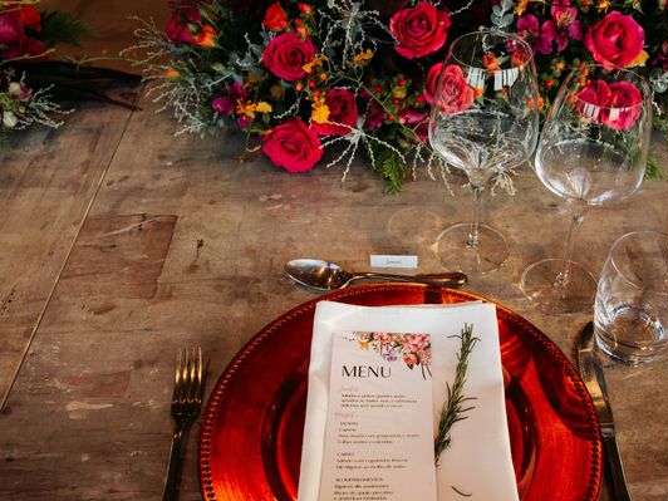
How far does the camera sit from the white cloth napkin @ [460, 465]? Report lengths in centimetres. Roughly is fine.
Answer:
72 cm
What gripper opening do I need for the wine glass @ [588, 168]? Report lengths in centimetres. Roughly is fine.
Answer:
10 cm
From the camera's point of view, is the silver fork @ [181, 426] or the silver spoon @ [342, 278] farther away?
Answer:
The silver spoon
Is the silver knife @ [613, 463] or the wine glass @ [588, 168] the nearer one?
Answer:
The silver knife
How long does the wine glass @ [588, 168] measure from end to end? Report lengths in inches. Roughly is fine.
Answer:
9 in
